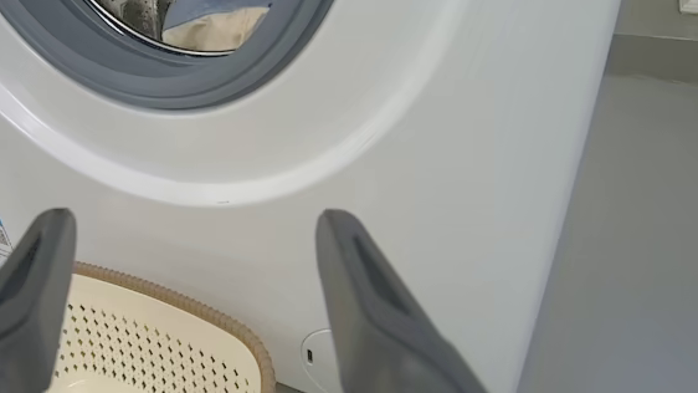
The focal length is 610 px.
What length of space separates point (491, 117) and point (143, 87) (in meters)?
0.243

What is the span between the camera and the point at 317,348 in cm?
51.4

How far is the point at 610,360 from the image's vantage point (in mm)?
656

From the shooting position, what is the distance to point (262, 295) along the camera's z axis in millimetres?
503

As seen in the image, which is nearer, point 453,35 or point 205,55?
point 453,35

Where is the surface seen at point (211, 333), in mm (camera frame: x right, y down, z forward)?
(-109, 111, 494)

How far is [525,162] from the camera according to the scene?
35.8 centimetres

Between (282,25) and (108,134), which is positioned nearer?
(282,25)

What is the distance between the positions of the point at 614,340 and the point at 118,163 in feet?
1.625

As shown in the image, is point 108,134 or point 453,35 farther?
point 108,134

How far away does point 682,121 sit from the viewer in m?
1.005

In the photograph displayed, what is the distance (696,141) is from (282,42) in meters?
0.773

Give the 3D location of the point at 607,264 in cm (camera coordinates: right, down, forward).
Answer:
(26.6, 6.8, 75.6)

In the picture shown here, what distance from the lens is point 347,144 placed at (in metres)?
0.401

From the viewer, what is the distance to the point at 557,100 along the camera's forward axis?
33.1 cm

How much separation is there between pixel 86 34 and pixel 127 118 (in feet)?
0.267

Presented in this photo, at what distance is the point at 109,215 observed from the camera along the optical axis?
1.680 ft

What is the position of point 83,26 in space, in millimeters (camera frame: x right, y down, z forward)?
(-215, -140, 463)

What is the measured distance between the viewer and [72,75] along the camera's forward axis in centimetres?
44.8

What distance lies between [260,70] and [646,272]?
0.531m

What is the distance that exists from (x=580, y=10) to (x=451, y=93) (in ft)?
0.237
